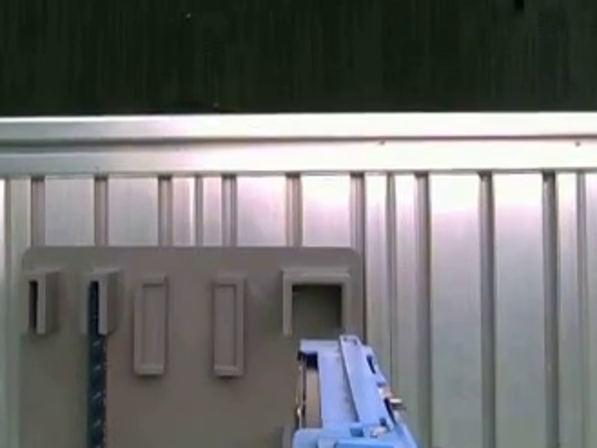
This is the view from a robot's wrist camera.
Operator: The spot at (362, 207) vs the spot at (28, 84): is the first one farther from the camera? (Y/N)
Robot: N
Operator: Out of the spot at (494, 196) and the spot at (242, 4), which is closer in?
Robot: spot at (494, 196)
Operator: Give the depth of the spot at (254, 428) relative to the camera. Use centimeters. Number only.
Robot: 43.2
Operator: distance camera the spot at (374, 158)
Use centimeters. Number only.
Robot: 43.9
Operator: the depth at the spot at (86, 274) (centimeters)? Number only.
Robot: 41.3
Operator: How far off is the spot at (374, 158) from the spot at (86, 274) (centimeters)? Number only.
Robot: 18.3
